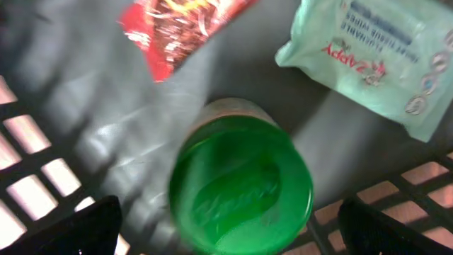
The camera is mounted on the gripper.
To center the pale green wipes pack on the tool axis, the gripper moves 96 mm right and 44 mm up.
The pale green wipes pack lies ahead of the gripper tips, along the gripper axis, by 79 mm.
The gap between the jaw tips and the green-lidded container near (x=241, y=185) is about 12 mm.
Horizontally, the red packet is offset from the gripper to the left.
